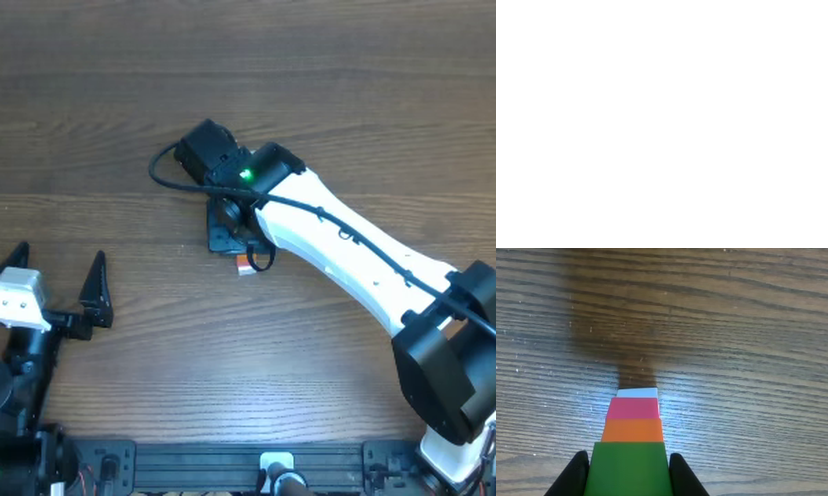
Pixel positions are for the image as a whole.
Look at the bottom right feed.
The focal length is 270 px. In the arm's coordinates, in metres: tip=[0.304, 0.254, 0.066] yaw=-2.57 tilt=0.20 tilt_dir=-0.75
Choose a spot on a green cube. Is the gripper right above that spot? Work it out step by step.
Green cube: at (627, 474)
Going straight down, the gripper lands at: (633, 467)
Error right in the picture ≈ 0.000 m
Error up in the picture ≈ 0.009 m (as if seen from straight overhead; perspective puts the point's pixel below the landing spot)
Picture right, in the arm's axes = (cos(yaw), sin(yaw)) = (cos(-2.57), sin(-2.57)) = (-0.841, -0.541)
Picture up, in the arm's axes = (-sin(yaw), cos(yaw)) = (0.541, -0.841)
Move = error right × picture right + error up × picture up = 0.000 × (-0.841, -0.541) + 0.009 × (0.541, -0.841) = (0.005, -0.008) m
Target = tip + move = (0.304, 0.254) + (0.005, -0.008) = (0.309, 0.246) m
Distance to move = √(0.005² + (-0.008)²) = 0.009 m
Lined up (within 0.02 m)? 0.009 < 0.02, so yes
